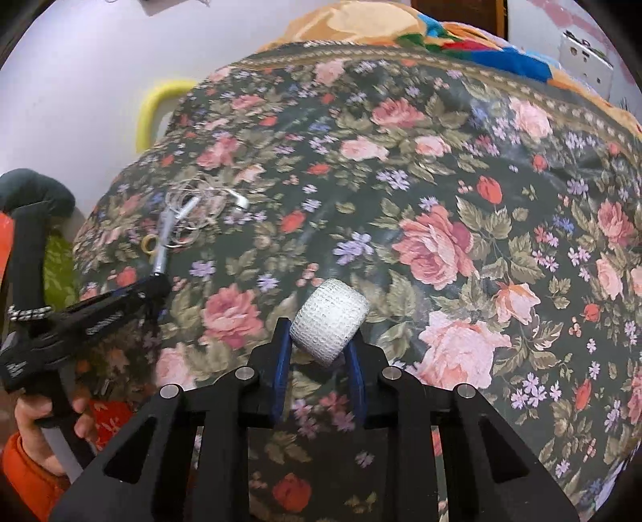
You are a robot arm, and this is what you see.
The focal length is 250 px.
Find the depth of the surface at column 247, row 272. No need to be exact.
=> 19 cm
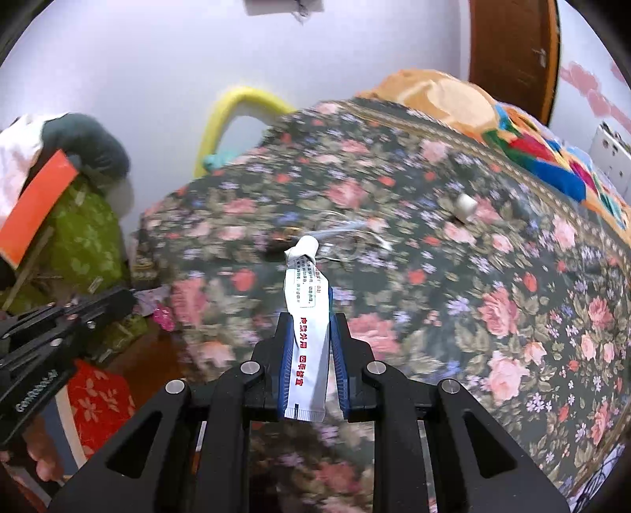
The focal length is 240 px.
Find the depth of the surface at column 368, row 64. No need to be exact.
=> 111 cm
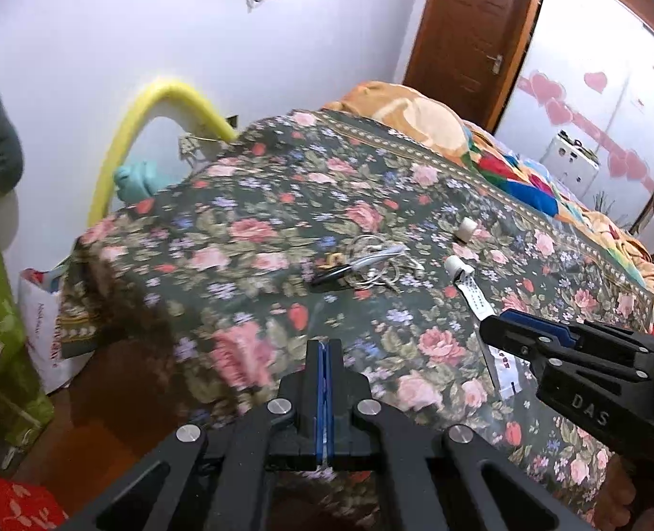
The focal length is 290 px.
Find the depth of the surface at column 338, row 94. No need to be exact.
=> 176 cm
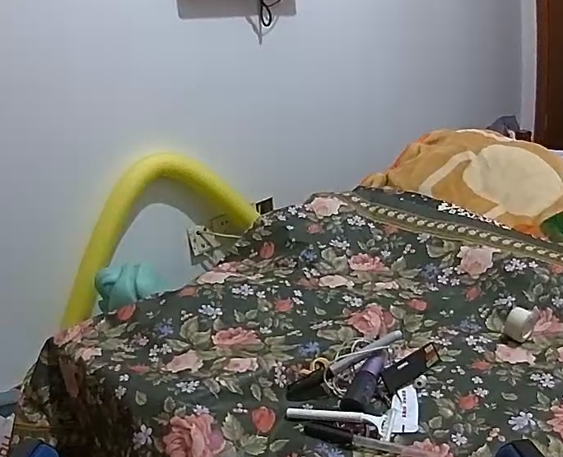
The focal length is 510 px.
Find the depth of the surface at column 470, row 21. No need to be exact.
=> 220 cm
